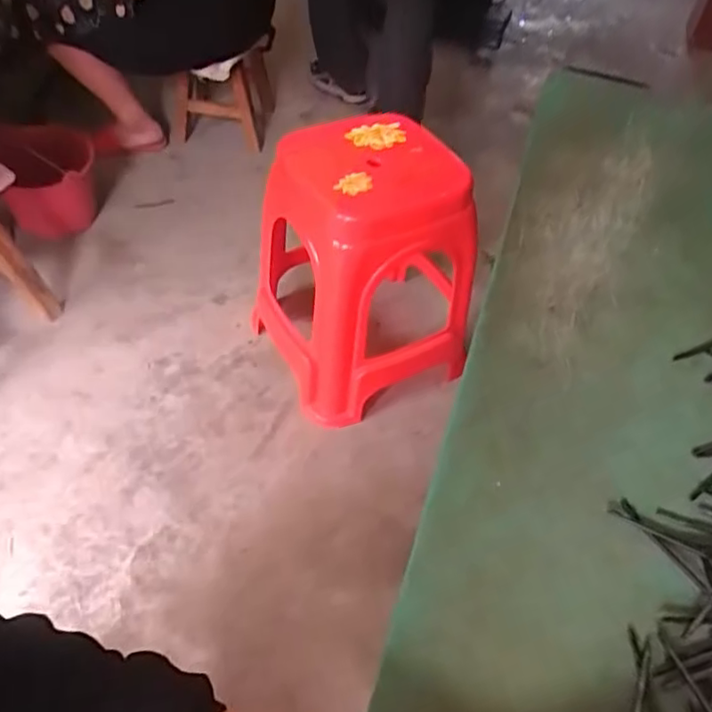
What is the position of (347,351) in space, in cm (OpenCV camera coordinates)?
(-1.6, -0.8, 119.2)

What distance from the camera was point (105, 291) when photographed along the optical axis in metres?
1.490

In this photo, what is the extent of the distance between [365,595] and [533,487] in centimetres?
60.1

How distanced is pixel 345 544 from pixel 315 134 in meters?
0.722

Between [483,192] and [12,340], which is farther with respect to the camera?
[483,192]

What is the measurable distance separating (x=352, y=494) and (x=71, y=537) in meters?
0.509

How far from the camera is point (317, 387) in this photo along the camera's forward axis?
50.24 inches

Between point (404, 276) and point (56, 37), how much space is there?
0.992 meters

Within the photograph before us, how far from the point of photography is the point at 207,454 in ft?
3.994

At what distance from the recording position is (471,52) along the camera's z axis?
2.108m

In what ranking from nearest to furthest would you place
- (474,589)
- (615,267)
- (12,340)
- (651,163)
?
(474,589) < (615,267) < (651,163) < (12,340)

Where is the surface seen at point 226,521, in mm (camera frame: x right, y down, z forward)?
(-232, 297, 1128)

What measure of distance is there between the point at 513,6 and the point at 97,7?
4.730 ft

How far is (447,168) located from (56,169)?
0.932 meters

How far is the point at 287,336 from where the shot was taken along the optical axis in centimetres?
129.5

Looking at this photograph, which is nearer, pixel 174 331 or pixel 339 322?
pixel 339 322

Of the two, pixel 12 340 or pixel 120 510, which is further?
pixel 12 340

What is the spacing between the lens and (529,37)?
2315 millimetres

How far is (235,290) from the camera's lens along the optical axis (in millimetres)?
1493

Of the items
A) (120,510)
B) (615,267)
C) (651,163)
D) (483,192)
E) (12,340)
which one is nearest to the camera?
(615,267)

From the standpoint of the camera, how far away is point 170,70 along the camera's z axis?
1.619 metres

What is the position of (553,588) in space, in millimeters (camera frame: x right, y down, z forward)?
(156, 184, 499)

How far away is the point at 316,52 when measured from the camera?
6.235 feet
